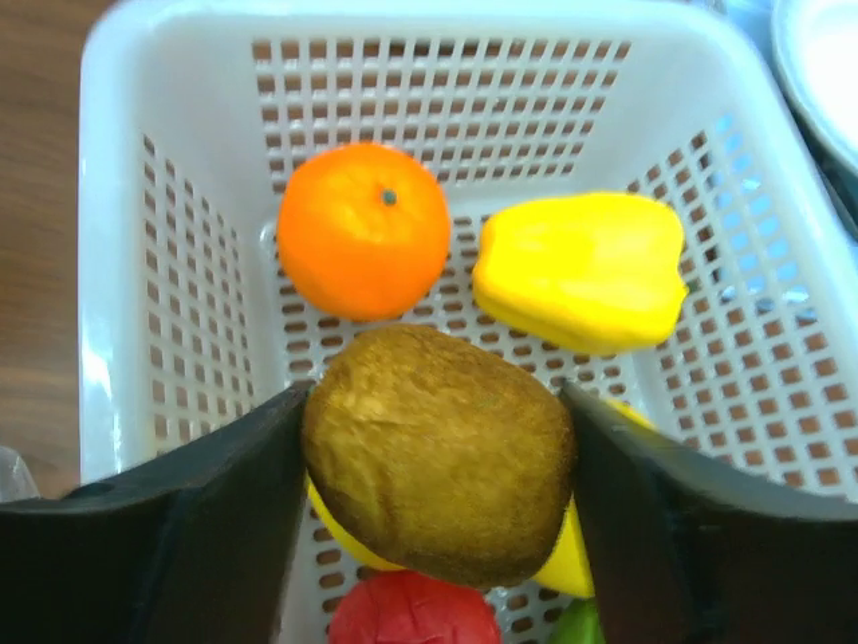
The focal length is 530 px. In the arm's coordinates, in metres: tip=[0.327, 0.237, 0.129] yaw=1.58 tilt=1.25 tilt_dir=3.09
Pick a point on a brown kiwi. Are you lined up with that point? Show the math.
Brown kiwi: at (436, 450)
Spot straight below the gripper: (434, 393)
Gap right in the picture ≈ -0.006 m
Gap up in the picture ≈ -0.021 m
Picture right, in the arm's axes = (cos(yaw), sin(yaw)) = (cos(1.58), sin(1.58)) = (-0.009, 1.000)
Picture up, in the arm's axes = (-sin(yaw), cos(yaw)) = (-1.000, -0.009)
Move = gap right × picture right + gap up × picture up = -0.006 × (-0.009, 1.000) + (-0.021) × (-1.000, -0.009) = (0.021, -0.006) m
Goal = tip + move = (0.327, 0.237) + (0.021, -0.006) = (0.348, 0.231) m
Length of the move = √(0.021² + (-0.006)²) = 0.022 m
Lined up (within 0.02 m)? 0.022 ≥ 0.02, so no
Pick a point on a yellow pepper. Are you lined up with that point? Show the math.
Yellow pepper: at (579, 269)
Spot straight below the gripper: (434, 393)
Gap right in the picture ≈ 0.072 m
Gap up in the picture ≈ 0.070 m
Picture right, in the arm's axes = (cos(yaw), sin(yaw)) = (cos(1.58), sin(1.58)) = (-0.009, 1.000)
Picture up, in the arm's axes = (-sin(yaw), cos(yaw)) = (-1.000, -0.009)
Move = gap right × picture right + gap up × picture up = 0.072 × (-0.009, 1.000) + 0.070 × (-1.000, -0.009) = (-0.071, 0.071) m
Goal = tip + move = (0.327, 0.237) + (-0.071, 0.071) = (0.256, 0.308) m
Length of the move = √((-0.071)² + 0.071²) = 0.100 m
Lined up (within 0.02 m)? 0.100 ≥ 0.02, so no
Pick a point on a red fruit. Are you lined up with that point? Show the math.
Red fruit: at (409, 616)
Spot straight below the gripper: (434, 393)
Gap right in the picture ≈ 0.001 m
Gap up in the picture ≈ -0.064 m
Picture right, in the arm's axes = (cos(yaw), sin(yaw)) = (cos(1.58), sin(1.58)) = (-0.009, 1.000)
Picture up, in the arm's axes = (-sin(yaw), cos(yaw)) = (-1.000, -0.009)
Move = gap right × picture right + gap up × picture up = 0.001 × (-0.009, 1.000) + (-0.064) × (-1.000, -0.009) = (0.064, 0.002) m
Goal = tip + move = (0.327, 0.237) + (0.064, 0.002) = (0.391, 0.239) m
Length of the move = √(0.064² + 0.002²) = 0.064 m
Lined up (within 0.02 m)? 0.064 ≥ 0.02, so no
